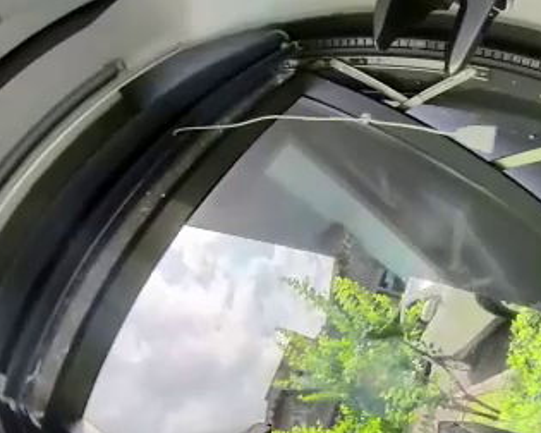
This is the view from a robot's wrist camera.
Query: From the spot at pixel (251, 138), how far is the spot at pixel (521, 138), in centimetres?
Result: about 47.7 centimetres
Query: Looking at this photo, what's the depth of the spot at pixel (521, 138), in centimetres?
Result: about 35.3 centimetres
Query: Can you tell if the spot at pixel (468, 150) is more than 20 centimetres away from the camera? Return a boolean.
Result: true
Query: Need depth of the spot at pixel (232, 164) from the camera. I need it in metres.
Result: about 0.401 metres
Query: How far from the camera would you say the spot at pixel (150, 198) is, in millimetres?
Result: about 334 millimetres
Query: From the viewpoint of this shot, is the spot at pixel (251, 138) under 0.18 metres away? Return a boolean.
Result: false
